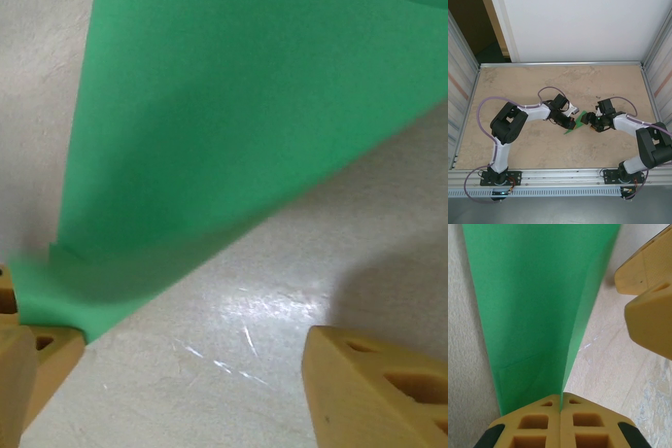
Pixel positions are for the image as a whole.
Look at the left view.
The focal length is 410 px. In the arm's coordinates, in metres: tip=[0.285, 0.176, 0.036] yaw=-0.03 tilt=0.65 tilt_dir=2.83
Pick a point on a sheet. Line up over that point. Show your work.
Sheet: pixel (251, 129)
Spot straight below the gripper: (226, 296)
Error right in the picture ≈ 0.006 m
Error up in the picture ≈ 0.047 m
Picture right, in the arm's axes = (cos(yaw), sin(yaw)) = (cos(-0.03), sin(-0.03)) = (1.000, -0.030)
Picture up, in the arm's axes = (-sin(yaw), cos(yaw)) = (0.030, 1.000)
Move = error right · picture right + error up · picture up = 0.006 · (1.000, -0.030) + 0.047 · (0.030, 1.000) = (0.007, 0.047) m
New position = tip + move = (0.285, 0.176) + (0.007, 0.047) = (0.292, 0.223) m
Distance to move = √(0.007² + 0.047²) = 0.048 m
Lined up before the move (within 0.02 m)? 0.048 ≥ 0.02, so no
